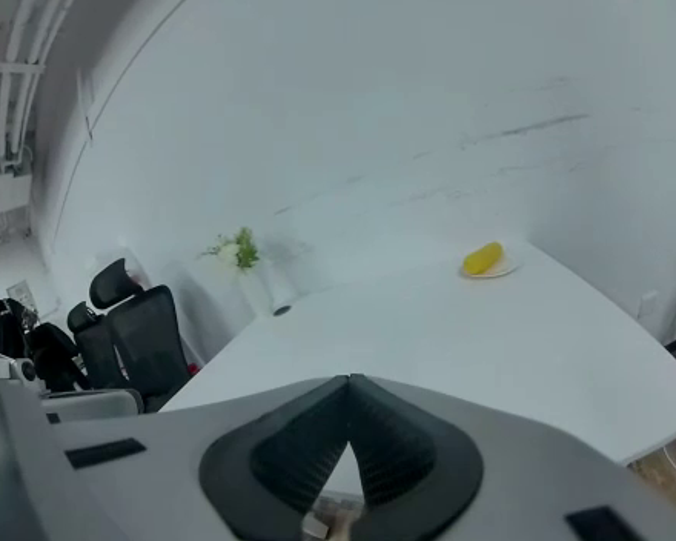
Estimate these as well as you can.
Q1. Is the spot at pixel [467, 106] more remote from the camera than the spot at pixel [560, 271]? (Y/N)
A1. Y

Q2. Is the spot at pixel [186, 240] more remote from the camera than the spot at pixel [347, 232]? (Y/N)
A2. Y

Q3. Is the spot at pixel [255, 125] more remote from the camera than the spot at pixel [324, 366]? (Y/N)
A3. Y

Q4. Distance of the spot at pixel [234, 222] from camera < 2 m? (Y/N)
A4. Y

